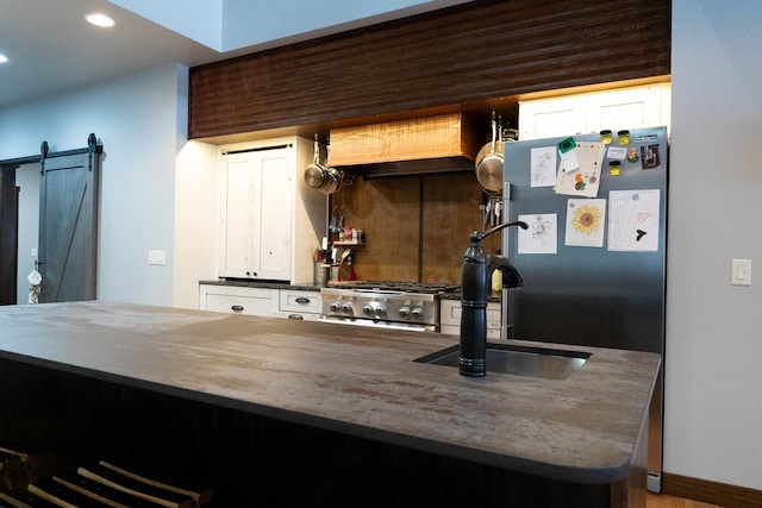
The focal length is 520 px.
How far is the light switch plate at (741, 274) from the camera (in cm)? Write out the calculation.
Edge pixels: (741, 258), (741, 286)
Physical size ≈ 12.1 cm
Apparent size = 286 − 258 = 28 px
Distance from the camera = focal length × physical size / apparent size = 520 × 12.1 / 28 = 224.7 cm
